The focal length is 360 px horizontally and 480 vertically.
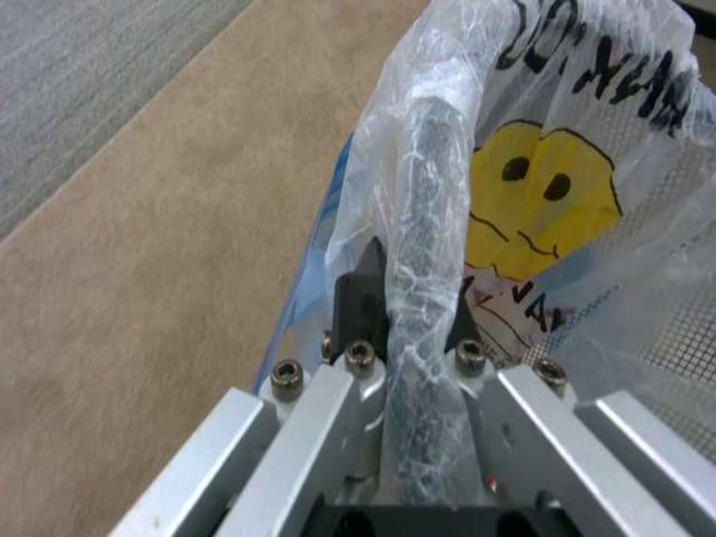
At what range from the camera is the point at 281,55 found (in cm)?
77.7

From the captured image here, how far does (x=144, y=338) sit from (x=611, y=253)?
1.575 feet

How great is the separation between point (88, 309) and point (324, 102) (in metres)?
0.475

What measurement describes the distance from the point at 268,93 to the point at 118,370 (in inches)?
18.10

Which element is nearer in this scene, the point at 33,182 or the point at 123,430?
the point at 123,430

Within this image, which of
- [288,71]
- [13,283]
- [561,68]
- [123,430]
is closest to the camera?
[561,68]

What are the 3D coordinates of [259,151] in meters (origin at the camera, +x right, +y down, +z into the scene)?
(-0.174, -0.156, 0.629)

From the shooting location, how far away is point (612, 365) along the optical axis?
21.0 cm

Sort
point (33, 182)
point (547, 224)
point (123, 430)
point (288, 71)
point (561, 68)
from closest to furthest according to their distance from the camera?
point (561, 68) → point (547, 224) → point (123, 430) → point (33, 182) → point (288, 71)

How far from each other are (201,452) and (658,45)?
18.8 cm

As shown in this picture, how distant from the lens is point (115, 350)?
1.431ft

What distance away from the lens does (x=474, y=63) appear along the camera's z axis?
112 mm

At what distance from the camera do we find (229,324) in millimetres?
471

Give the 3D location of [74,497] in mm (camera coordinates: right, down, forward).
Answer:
(-288, 171, 362)

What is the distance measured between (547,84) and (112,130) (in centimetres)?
69.1

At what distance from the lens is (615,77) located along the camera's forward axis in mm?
149

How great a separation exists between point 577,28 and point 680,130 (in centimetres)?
6.3

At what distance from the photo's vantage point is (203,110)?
26.04 inches

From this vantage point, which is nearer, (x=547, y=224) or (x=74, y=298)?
(x=547, y=224)

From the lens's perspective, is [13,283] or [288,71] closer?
[13,283]

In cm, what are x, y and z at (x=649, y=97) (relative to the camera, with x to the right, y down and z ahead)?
(12.0, -5.4, 15.1)

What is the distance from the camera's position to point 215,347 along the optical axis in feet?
1.489

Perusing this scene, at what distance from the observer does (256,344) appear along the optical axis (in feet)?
1.519
